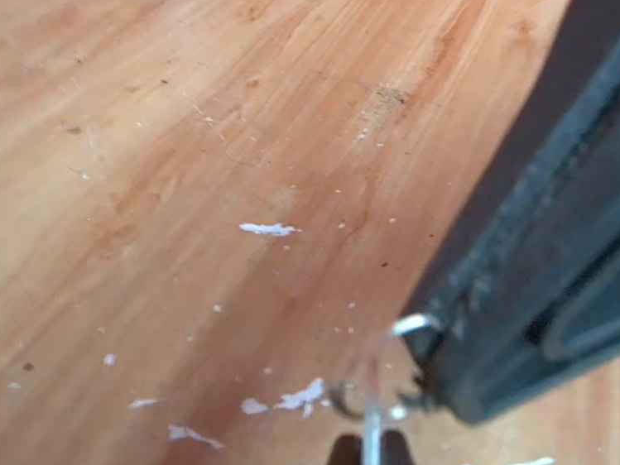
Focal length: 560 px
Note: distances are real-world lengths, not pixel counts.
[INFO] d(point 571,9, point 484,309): 1.4in
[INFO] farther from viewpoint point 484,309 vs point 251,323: point 251,323
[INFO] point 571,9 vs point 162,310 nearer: point 571,9
